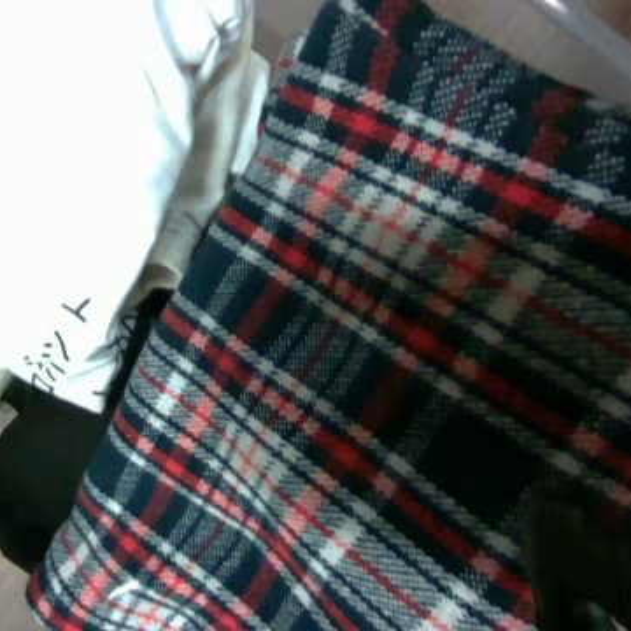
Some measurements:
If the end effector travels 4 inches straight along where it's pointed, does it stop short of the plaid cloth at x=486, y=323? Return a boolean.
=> False
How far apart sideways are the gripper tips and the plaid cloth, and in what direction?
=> Right 2.1 inches
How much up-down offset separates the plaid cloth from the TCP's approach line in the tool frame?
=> Up 0.6 inches
